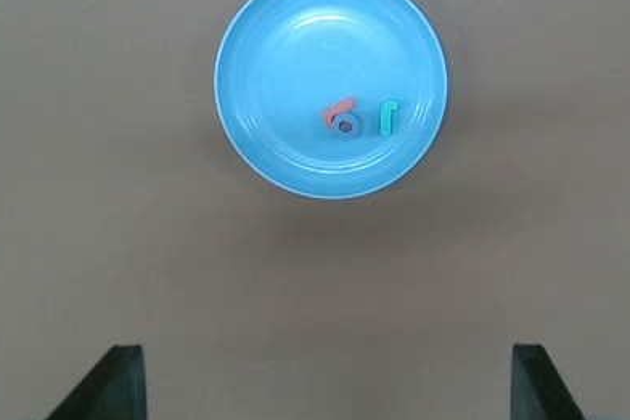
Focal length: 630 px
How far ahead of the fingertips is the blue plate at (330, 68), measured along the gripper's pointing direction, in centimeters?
Estimated 38.5 centimeters.
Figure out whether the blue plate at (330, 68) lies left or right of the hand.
The blue plate at (330, 68)? left.
